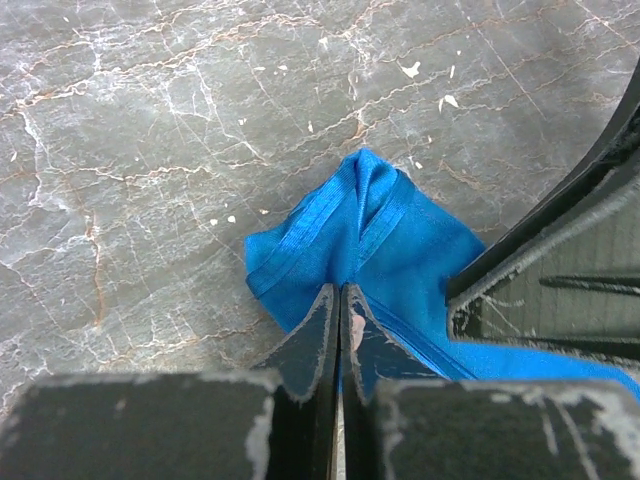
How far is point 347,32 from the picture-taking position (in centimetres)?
21.5

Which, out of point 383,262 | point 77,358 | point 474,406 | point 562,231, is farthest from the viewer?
point 383,262

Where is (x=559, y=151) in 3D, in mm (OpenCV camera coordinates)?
(126, -47, 220)

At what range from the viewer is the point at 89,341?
16.1cm

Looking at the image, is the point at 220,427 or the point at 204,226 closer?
the point at 220,427

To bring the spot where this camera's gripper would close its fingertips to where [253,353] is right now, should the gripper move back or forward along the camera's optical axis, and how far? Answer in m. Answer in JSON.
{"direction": "forward", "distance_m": 0.020}

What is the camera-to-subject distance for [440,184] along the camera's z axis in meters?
0.202

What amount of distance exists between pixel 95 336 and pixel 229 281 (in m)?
0.051

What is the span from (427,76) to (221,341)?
6.32 inches

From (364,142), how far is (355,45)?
2.07 inches

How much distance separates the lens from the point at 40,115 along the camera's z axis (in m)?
0.179

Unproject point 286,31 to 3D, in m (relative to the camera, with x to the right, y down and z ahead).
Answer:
(-0.016, -0.100, 0.208)

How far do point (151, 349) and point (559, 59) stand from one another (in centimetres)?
25.5

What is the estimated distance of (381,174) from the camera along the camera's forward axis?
0.620 feet

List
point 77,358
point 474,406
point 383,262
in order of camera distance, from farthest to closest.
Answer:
point 383,262, point 77,358, point 474,406

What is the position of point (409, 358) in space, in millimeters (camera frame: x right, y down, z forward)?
(18, 24, 85)

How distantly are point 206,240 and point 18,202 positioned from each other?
0.070m

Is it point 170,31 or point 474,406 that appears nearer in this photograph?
point 474,406

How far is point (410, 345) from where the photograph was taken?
0.583ft

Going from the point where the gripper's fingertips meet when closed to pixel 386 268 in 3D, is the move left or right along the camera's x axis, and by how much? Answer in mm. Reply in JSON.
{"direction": "right", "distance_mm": 21}

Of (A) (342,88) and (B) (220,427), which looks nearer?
(B) (220,427)

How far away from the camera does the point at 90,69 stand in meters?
0.187

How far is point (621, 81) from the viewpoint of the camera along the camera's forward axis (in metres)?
0.240

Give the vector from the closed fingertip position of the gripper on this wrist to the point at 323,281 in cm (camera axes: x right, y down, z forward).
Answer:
(-0.6, -0.3, 1.7)

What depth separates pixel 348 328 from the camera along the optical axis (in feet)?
0.339

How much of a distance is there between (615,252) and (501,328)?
0.041 meters

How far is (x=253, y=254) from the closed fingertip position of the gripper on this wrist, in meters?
0.045
